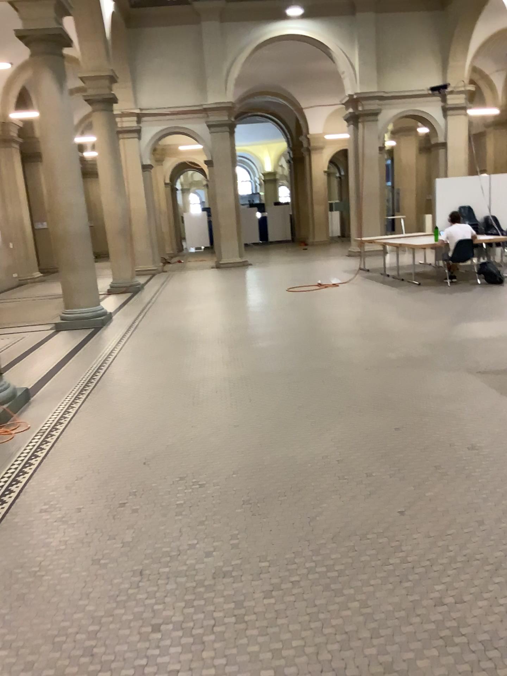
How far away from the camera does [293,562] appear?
7.88 ft

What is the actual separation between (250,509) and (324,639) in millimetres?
936

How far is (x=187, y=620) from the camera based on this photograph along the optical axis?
211cm

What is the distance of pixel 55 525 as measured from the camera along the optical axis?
9.36 feet

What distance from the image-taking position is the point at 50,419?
14.4ft

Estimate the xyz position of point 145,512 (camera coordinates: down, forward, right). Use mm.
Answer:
(939, 2904, -554)

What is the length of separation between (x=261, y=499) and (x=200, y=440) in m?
0.92

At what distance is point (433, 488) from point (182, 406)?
85.3 inches

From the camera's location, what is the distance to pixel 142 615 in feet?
7.05

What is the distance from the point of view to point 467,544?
2.43 m

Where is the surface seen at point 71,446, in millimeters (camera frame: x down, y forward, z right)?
(793, 3848, -1240)

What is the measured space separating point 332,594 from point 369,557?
0.28 metres

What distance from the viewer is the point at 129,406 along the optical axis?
14.9 feet

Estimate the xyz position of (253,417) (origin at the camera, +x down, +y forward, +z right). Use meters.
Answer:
(0.64, 4.12, 0.01)

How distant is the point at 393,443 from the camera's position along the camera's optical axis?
351 cm

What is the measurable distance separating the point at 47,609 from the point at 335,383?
3020 millimetres

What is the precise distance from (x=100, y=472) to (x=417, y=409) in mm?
2220

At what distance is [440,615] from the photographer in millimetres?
2029
